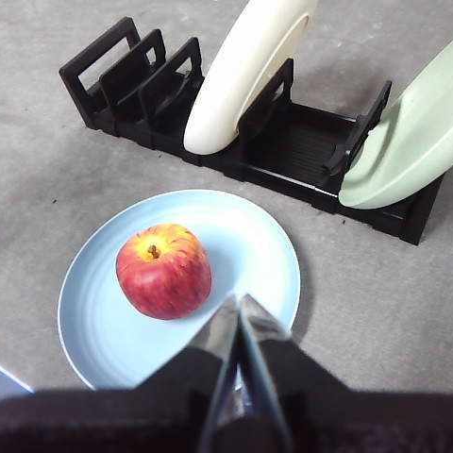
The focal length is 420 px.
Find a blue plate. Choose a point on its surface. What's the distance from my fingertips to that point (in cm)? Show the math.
Where the fingertips would meet: at (239, 307), depth ≈ 13.4 cm
Blue plate: at (115, 344), depth ≈ 34.4 cm
Ahead = object depth - fingertip depth = 34.4 - 13.4 = 21.0 cm
Right of the fingertips ≈ -10.0 cm
Down from the fingertips ≈ 7.1 cm
Total distance = √(ahead² + right² + down²) = √(21.0² + (-10.0)² + 7.1²) = 24.3 cm
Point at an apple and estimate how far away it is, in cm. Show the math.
Position in the image: (163, 271)
Opposite edges: (143, 230), (185, 314)
Apparent size = √((185 - 143)² + (314 - 230)²) = 94 px
Actual size ≈ 7.3 cm
Depth = focal length · actual size / apparent size = 420 · 7.3 / 94 = 32.6 cm
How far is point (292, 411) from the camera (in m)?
0.066
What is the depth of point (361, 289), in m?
0.355
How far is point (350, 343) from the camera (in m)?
0.329
